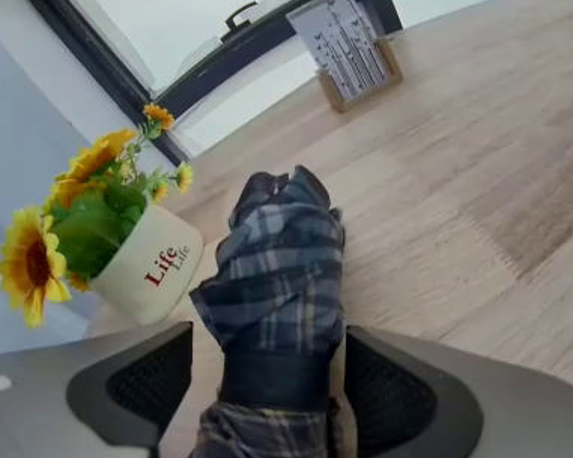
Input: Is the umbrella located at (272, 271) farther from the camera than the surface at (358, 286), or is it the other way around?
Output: Farther: the surface at (358, 286)
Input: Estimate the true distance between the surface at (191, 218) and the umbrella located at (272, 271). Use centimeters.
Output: About 26.8 centimetres, straight-line.
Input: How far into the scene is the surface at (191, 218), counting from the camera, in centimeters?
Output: Depth: 32.0 centimetres.
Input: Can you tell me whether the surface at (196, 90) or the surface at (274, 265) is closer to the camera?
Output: The surface at (274, 265) is closest.
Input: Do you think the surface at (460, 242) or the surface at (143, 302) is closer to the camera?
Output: Pretty sure it's the surface at (460, 242).
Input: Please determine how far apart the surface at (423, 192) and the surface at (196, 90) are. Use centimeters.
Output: Approximately 78.8 centimetres.
